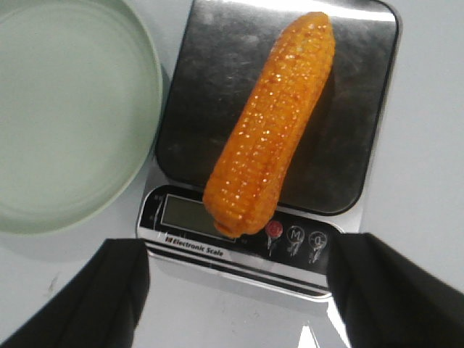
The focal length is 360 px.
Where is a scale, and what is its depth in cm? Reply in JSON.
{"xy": [229, 36], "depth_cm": 23.7}
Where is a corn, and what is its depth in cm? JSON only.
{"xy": [243, 185], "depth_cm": 18.8}
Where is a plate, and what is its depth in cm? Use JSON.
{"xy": [81, 90], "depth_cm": 28.1}
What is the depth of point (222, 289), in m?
0.27
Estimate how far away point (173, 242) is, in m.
0.25
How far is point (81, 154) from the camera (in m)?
0.28
